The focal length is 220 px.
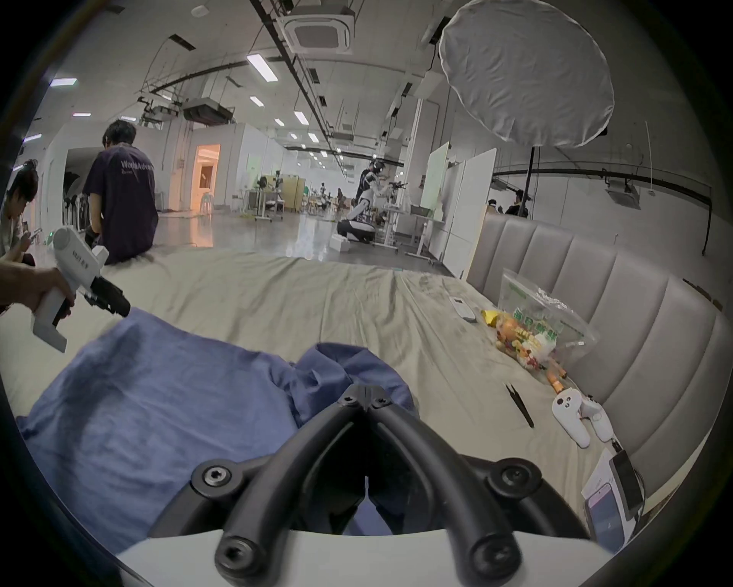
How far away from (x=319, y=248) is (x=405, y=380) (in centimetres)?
303.0

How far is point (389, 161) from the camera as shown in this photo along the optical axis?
6027mm

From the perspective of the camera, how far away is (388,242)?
3946 mm

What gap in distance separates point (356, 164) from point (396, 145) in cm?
148.0

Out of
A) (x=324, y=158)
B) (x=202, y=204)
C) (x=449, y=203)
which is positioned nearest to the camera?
(x=449, y=203)

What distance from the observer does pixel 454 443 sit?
0.233m

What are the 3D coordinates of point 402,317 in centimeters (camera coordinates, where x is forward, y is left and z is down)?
(54.5, -9.2, 6.0)

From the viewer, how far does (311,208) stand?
622.8 centimetres

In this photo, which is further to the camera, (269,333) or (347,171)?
(347,171)

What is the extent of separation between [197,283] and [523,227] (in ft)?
3.431

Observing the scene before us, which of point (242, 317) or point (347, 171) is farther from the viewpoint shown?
point (347, 171)

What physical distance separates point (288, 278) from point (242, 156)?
6.981 m

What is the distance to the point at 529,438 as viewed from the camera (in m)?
0.230

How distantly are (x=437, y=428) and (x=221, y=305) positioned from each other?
0.489 m

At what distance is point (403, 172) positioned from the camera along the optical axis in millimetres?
5038

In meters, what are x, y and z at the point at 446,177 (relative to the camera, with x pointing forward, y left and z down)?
(3.523, -1.486, -2.185)

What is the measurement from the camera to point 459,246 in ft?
8.977

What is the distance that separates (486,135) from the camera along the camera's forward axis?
4.875 metres

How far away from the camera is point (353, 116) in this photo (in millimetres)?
5643

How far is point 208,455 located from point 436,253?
3.896 metres

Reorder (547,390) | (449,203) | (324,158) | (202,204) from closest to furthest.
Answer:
(547,390)
(449,203)
(202,204)
(324,158)

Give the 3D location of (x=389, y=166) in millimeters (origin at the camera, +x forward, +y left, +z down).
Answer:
(6180, -740, -4082)

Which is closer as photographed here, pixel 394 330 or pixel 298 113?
pixel 394 330
